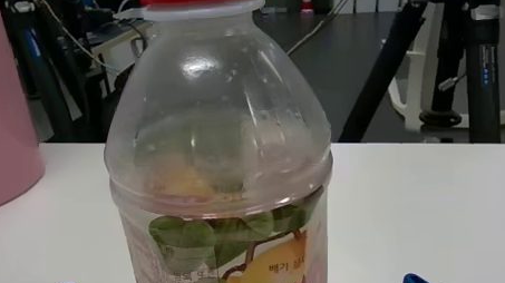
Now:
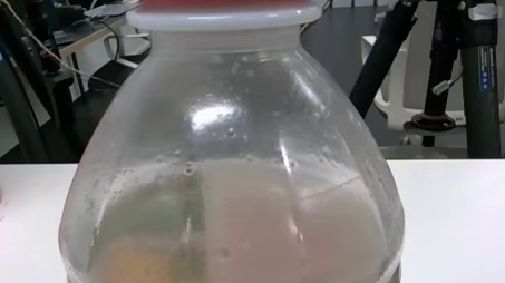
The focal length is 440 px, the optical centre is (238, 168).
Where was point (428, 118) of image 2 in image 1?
[435, 114]
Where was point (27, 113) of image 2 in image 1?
[61, 105]
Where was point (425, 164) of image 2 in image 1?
[420, 147]
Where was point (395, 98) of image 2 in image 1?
[412, 101]
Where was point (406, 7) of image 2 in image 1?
[414, 8]
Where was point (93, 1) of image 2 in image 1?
[120, 4]
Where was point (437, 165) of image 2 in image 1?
[431, 148]
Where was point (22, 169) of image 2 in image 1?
[62, 148]
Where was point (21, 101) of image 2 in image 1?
[56, 95]
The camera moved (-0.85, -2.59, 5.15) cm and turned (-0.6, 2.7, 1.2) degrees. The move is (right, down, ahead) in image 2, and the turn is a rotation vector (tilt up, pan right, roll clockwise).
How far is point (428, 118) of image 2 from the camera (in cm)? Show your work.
Same point in image 1: (435, 114)
Lens distortion: small
With the camera's turn undone = (435, 114) rotated by (0.6, -2.7, -1.2) degrees = (410, 107)
Disparity in x = 410 − 428 = -18 px
Pixels from centre = 410 − 238 = 172 px
Depth = (focal length × move right − pixels from centre × move ahead) ÷ disparity = (440 × (-0.85) − 172 × 5.15) ÷ (-18) = (-374 − 885.8) ÷ (-18) = -1259.8 ÷ (-18) = 70.0 cm
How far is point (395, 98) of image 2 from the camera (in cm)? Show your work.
Same point in image 1: (412, 101)
Lens distortion: small
With the camera's turn undone = (412, 101) rotated by (0.6, -2.7, -1.2) degrees = (387, 94)
Disparity in x = 387 − 395 = -8 px, too small to triangulate
Estimated depth ≈ 151.3 cm
